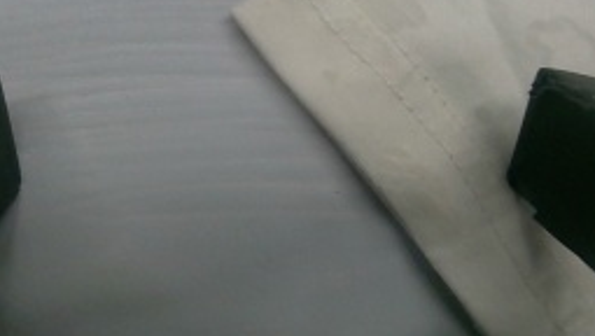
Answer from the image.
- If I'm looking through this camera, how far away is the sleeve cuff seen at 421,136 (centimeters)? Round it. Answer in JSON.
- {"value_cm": 10}
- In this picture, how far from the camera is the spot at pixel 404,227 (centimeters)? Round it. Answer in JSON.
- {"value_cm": 10}
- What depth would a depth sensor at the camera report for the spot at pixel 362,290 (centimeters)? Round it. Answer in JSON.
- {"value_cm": 9}
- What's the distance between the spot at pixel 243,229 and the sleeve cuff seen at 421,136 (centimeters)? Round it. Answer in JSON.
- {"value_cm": 4}
